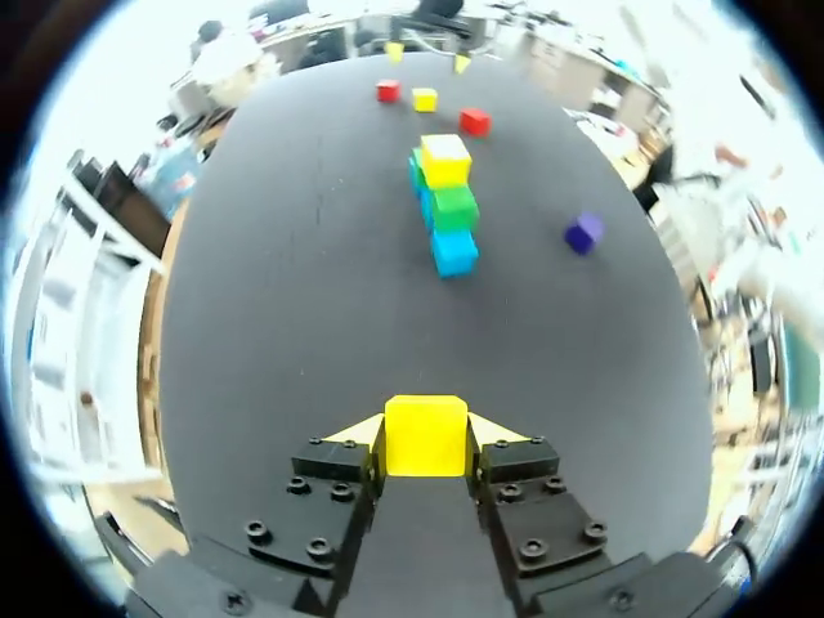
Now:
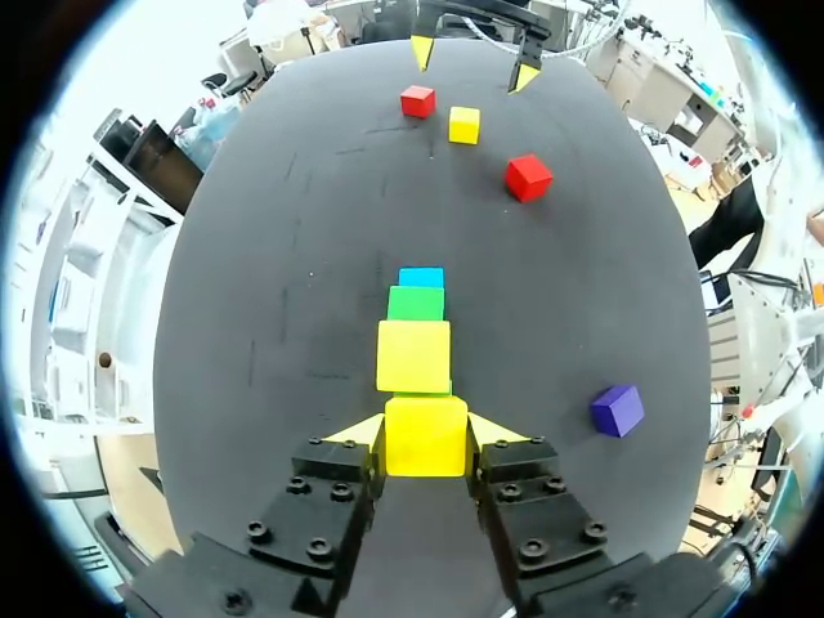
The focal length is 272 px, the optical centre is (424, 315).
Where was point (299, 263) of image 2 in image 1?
[323, 182]
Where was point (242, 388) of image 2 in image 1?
[276, 276]
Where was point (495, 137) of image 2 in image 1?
[447, 105]
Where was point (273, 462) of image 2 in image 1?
[312, 333]
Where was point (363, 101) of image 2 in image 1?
[343, 96]
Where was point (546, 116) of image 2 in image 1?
[478, 93]
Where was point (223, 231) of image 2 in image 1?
[242, 182]
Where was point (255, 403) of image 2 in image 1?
[291, 283]
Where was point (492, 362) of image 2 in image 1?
[483, 213]
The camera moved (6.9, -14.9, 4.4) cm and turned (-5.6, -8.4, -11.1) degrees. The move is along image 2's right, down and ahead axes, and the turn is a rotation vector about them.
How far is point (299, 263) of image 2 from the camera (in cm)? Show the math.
Match in image 1: (323, 182)
Lens distortion: too large to triangulate
Depth ~ 22.3 cm
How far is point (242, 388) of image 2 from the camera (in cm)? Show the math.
Match in image 1: (276, 276)
Lens distortion: too large to triangulate
Depth ~ 19.8 cm
